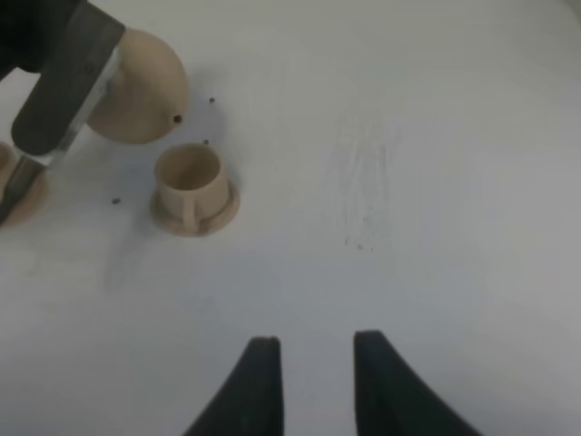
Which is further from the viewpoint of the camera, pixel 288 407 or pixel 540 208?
pixel 540 208

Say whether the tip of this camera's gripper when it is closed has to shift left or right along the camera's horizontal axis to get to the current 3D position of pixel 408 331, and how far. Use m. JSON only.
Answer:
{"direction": "right", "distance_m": 0.078}

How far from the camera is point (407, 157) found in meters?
0.492

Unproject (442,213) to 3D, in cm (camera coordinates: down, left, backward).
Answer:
(-0.7, -12.7, -45.1)

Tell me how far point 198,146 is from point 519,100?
0.323 m

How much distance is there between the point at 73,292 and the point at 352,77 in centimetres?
34.3

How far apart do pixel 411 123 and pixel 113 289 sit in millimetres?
308

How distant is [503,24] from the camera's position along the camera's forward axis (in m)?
0.631

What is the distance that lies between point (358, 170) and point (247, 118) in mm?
123

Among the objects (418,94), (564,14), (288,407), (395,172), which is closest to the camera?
(288,407)

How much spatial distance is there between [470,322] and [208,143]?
0.273m

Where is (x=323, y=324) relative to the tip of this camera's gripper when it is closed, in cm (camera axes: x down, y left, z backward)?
(4.2, -2.0, -26.6)

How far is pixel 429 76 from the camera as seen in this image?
568 millimetres

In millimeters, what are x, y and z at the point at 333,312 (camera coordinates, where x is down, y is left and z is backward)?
(65, -32, -392)

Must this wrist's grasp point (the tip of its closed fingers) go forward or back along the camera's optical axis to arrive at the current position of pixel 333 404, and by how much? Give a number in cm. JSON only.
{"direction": "forward", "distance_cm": 23.0}

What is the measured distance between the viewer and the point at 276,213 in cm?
45.1

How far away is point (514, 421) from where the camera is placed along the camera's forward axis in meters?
0.341

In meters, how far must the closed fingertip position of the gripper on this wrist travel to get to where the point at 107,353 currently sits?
0.042

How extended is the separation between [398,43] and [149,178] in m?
0.318

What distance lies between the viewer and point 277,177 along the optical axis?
477 mm

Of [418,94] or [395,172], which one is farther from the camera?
[418,94]

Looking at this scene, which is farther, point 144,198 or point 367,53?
point 367,53

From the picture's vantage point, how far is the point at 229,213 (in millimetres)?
446

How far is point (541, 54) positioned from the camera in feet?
1.944

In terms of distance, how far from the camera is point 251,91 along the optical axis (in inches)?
21.79

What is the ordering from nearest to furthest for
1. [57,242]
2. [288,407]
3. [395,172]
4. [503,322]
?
[288,407] < [503,322] < [57,242] < [395,172]

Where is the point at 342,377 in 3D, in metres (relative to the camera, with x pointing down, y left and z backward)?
(0.102, -0.036, -0.361)
